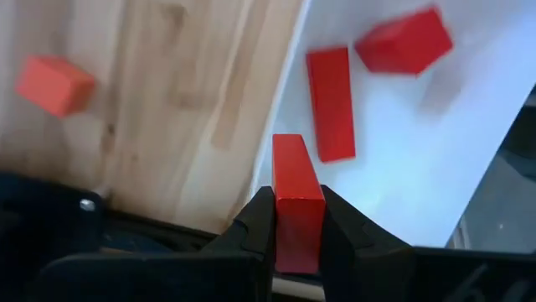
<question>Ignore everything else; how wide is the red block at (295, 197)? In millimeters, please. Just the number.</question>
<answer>15</answer>
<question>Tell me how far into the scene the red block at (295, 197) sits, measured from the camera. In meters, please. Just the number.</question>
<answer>0.082</answer>
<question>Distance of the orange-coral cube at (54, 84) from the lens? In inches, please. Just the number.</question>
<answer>7.2</answer>
